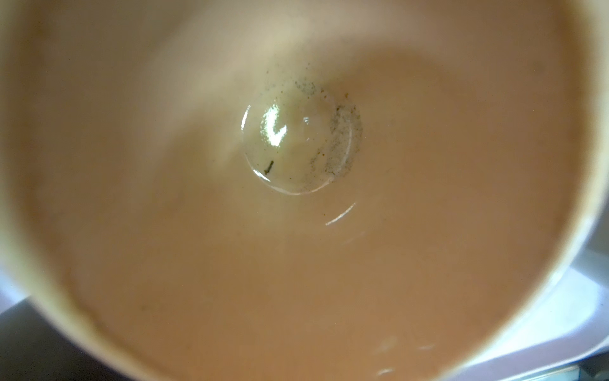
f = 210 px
The depth of the surface at (304, 354) is 6.2 centimetres.
Measured in 3D, the distance from the surface at (492, 355) to the surface at (304, 354) is 20.8 centimetres.
The estimated distance from the surface at (510, 350) to the surface at (256, 363) is 22.7 centimetres.
Comparing the surface at (256, 363) and the surface at (492, 355), the smaller distance from the camera belongs to the surface at (256, 363).
The camera is separated from the surface at (510, 350) by 17.2 centimetres.
